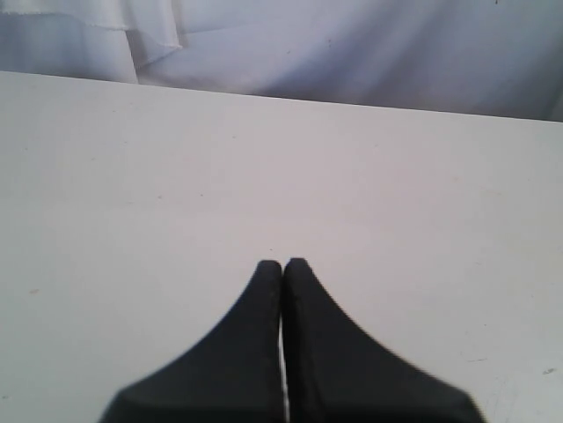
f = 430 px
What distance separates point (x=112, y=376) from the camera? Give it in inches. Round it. 11
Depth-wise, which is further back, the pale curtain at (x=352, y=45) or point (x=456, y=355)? pale curtain at (x=352, y=45)
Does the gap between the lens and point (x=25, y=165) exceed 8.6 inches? yes
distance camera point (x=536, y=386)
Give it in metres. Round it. 0.29
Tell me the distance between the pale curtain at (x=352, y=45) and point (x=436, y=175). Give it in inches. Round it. 15
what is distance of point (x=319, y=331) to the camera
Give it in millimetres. 79
